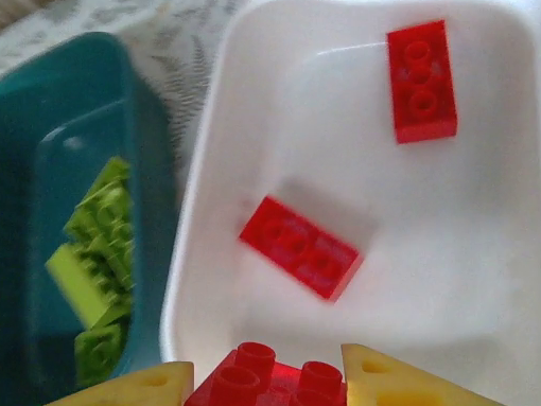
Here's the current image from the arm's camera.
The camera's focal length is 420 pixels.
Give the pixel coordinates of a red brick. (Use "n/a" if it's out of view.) column 271, row 386
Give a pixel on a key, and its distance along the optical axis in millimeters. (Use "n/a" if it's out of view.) n/a
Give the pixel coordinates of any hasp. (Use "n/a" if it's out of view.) n/a
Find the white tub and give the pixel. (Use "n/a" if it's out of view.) column 473, row 239
